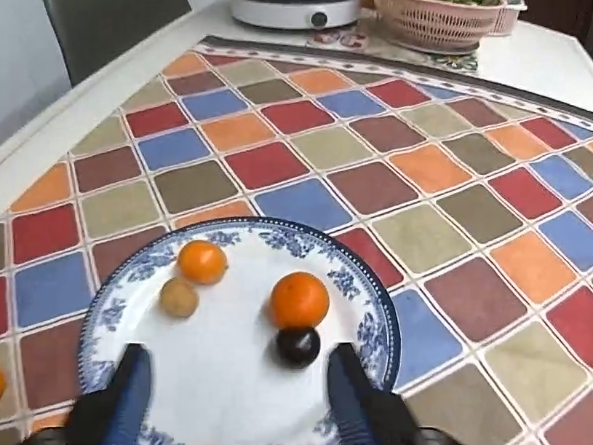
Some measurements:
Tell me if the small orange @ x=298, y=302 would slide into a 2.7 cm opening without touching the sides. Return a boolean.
False

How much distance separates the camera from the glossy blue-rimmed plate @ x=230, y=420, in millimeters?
261 mm.

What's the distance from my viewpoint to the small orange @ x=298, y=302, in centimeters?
28.8 cm.

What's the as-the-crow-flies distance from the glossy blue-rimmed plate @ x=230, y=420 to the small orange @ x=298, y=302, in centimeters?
8.7 cm.

